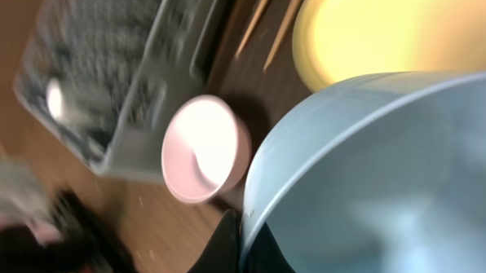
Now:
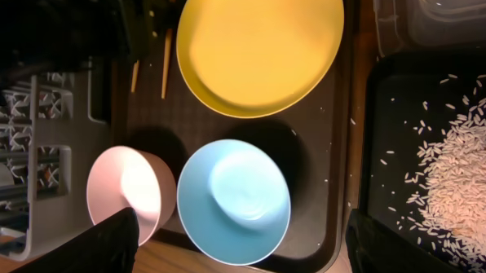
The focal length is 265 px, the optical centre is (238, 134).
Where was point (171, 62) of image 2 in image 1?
[287, 34]
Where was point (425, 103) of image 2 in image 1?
out of view
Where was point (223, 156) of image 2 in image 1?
hidden
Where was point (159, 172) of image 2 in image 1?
[241, 138]
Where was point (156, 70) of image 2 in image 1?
[268, 39]
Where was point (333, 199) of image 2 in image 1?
hidden
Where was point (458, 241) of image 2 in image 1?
out of view
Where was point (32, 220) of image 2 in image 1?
[115, 143]
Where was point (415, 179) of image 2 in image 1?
out of view
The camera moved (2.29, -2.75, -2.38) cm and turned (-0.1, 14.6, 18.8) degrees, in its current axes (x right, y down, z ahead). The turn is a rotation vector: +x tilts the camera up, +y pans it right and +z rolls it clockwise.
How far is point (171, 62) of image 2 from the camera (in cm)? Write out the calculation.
Match in image 1: (287, 34)
Lens distortion: small
Corrected for the turn = (287, 34) rotated by (0.1, -14.6, -18.8) degrees = (185, 34)
Shift in y = 34 - 62 = -28 px
Pixels from centre = 34 - 134 = -100 px
Depth = (focal length * move down - pixels from centre * move ahead) / shift = (265 * (-2.75) - (-100) * (-2.38)) / (-28) = (-728.75 - 238) / (-28) = -966.75 / (-28) = 34.5 cm
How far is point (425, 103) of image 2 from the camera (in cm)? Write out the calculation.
Match in image 1: out of view, so can't triangulate
Depth: about 23.5 cm
